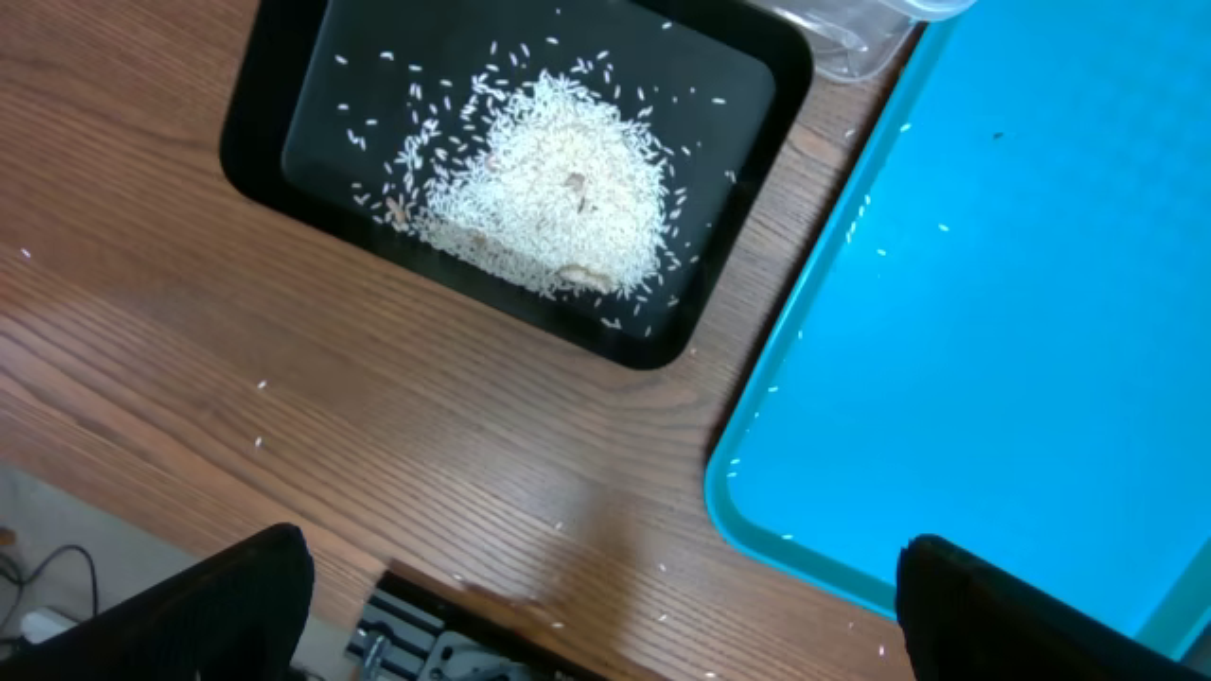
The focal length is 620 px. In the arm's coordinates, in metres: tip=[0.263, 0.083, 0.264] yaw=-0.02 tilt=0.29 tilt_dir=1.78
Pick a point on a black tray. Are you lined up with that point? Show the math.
Black tray: at (729, 53)
Where the gripper would land: (636, 320)
Error right in the picture: about 0.047 m
Error up in the picture: about 0.145 m
Picture right, in the arm's axes = (cos(yaw), sin(yaw)) = (cos(-0.02), sin(-0.02)) = (1.000, -0.020)
Picture up, in the arm's axes = (-sin(yaw), cos(yaw)) = (0.020, 1.000)
Move = error right * picture right + error up * picture up = 0.047 * (1.000, -0.020) + 0.145 * (0.020, 1.000) = (0.050, 0.144) m
Target = tip + move = (0.263, 0.083) + (0.050, 0.144) = (0.313, 0.227) m
Distance to move = sqrt(0.050^2 + 0.144^2) = 0.152 m
Lined up (within 0.02 m)? 0.152 >= 0.02, so no
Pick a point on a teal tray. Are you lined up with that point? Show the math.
Teal tray: at (973, 407)
Where the gripper would land: (636, 320)
Error right in the picture: about 0.195 m
Error up in the picture: about -0.047 m
Picture right, in the arm's axes = (cos(yaw), sin(yaw)) = (cos(-0.02), sin(-0.02)) = (1.000, -0.020)
Picture up, in the arm's axes = (-sin(yaw), cos(yaw)) = (0.020, 1.000)
Move = error right * picture right + error up * picture up = 0.195 * (1.000, -0.020) + (-0.047) * (0.020, 1.000) = (0.194, -0.051) m
Target = tip + move = (0.263, 0.083) + (0.194, -0.051) = (0.457, 0.032) m
Distance to move = sqrt(0.194^2 + (-0.051)^2) = 0.201 m
Lined up (within 0.02 m)? 0.201 >= 0.02, so no
